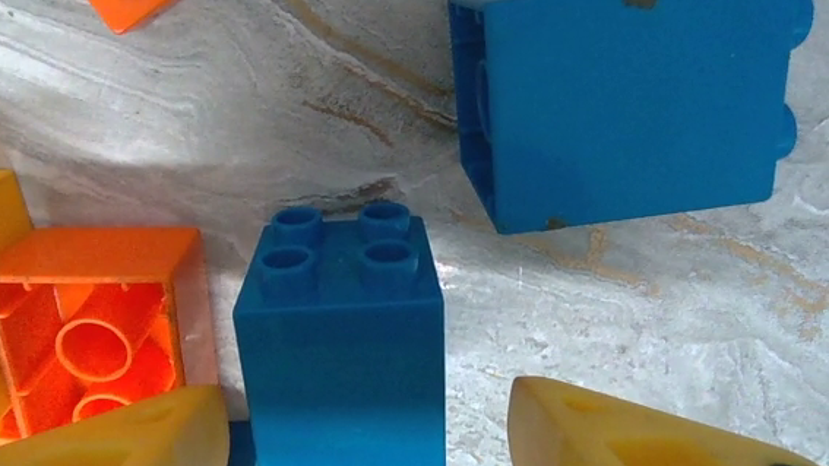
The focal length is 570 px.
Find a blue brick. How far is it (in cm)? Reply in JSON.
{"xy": [619, 97], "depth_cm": 7.2}
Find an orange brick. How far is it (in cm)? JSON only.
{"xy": [89, 306], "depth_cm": 9.8}
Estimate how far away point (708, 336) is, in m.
0.124
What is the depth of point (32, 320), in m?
0.102
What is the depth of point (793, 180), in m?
0.111
